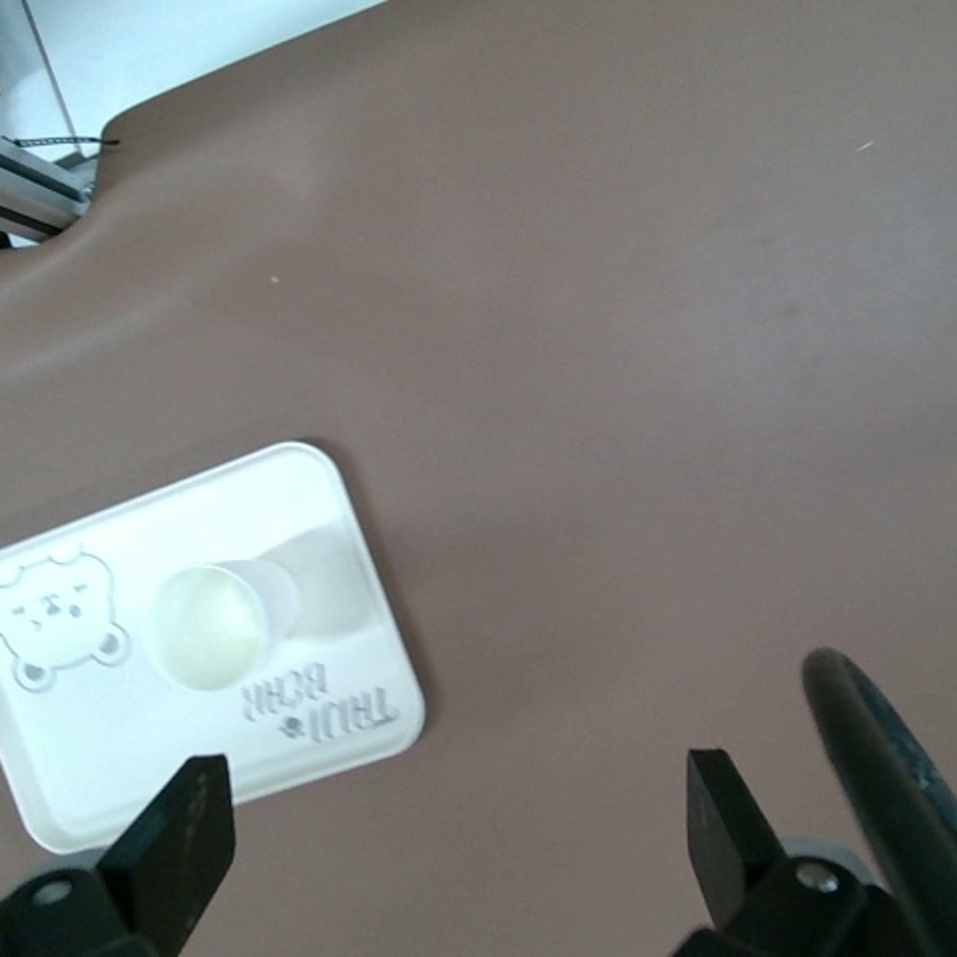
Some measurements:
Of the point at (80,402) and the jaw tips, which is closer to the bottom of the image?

the jaw tips

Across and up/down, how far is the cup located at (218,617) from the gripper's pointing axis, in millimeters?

181 to the left, then 71 down

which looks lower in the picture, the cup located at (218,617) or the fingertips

the fingertips

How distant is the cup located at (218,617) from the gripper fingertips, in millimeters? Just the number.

397

